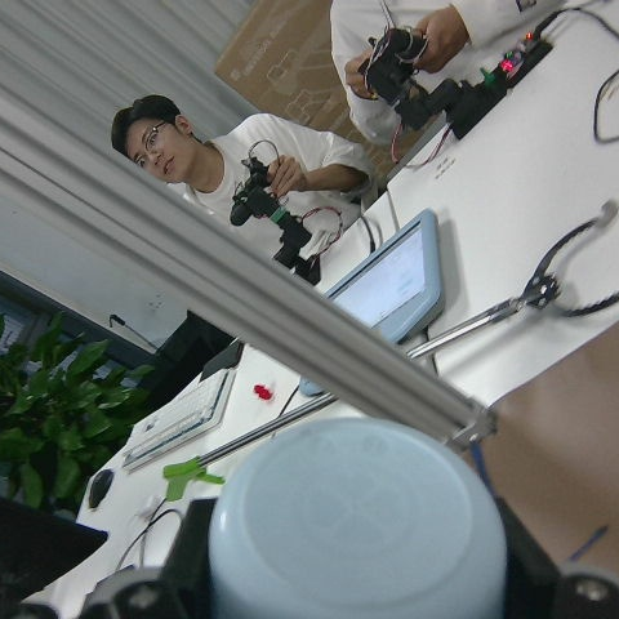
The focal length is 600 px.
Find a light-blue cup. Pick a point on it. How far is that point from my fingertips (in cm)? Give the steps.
Where the fingertips would meet: pixel (346, 530), depth ≈ 16.0 cm
Light-blue cup: pixel (348, 519), depth ≈ 12.0 cm
Ahead = object depth - fingertip depth = 12.0 - 16.0 = -4.0 cm
Right of the fingertips ≈ -0.2 cm
Down from the fingertips ≈ -1.7 cm
Distance = √(ahead² + right² + down²) = √((-4.0)² + (-0.2)² + (-1.7)²) = 4.4 cm
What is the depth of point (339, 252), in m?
1.160
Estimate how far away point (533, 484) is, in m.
0.478
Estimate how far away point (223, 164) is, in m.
1.522
